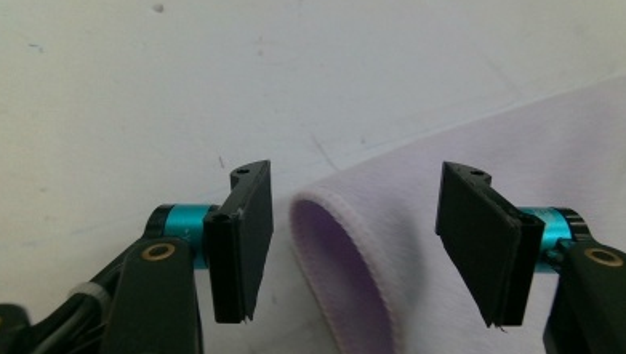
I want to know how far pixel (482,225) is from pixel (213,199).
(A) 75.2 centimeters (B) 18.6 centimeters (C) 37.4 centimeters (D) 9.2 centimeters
D
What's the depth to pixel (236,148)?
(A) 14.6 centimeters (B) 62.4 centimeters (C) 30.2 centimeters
A
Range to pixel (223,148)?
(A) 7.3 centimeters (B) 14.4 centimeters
B
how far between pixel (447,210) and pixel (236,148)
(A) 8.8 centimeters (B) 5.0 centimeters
A
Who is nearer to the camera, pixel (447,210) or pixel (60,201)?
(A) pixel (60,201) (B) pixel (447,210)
B
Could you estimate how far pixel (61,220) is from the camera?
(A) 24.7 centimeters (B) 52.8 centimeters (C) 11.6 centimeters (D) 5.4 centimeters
C
